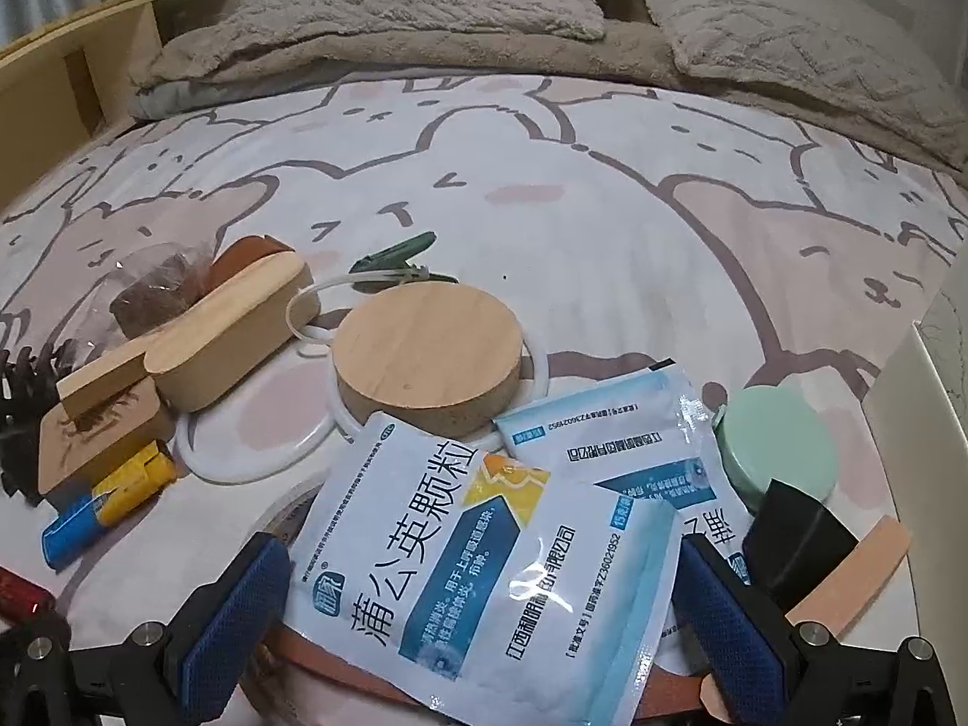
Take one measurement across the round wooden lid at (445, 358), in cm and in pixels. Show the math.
True span ≈ 6.7 cm
Edge pixels: (332, 340), (522, 371)
Span in the image = √((522 − 332)² + (371 − 340)²) = 193 px
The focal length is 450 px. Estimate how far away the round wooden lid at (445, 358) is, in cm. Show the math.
Depth = focal length × true span / span in the image = 450 × 6.7 / 193 = 15.6 cm
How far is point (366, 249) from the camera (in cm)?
22.0
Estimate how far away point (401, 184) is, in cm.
26.6
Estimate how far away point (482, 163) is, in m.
0.28
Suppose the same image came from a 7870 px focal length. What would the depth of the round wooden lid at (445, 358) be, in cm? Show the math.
Depth = focal length × true span / span in the image = 7870 × 6.7 / 193 = 273.2 cm
